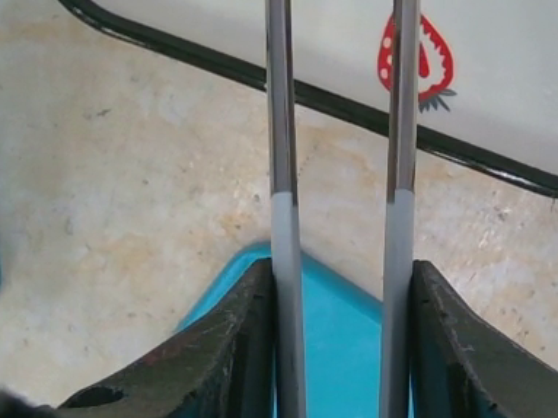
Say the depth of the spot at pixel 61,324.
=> 29.9 cm
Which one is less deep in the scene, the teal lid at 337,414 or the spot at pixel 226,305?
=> the spot at pixel 226,305
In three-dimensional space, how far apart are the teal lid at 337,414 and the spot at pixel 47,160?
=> 16.7 cm
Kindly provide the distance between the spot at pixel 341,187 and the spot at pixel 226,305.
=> 15.8 cm
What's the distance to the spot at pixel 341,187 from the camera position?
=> 26.7 cm
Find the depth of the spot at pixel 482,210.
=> 26.0 cm
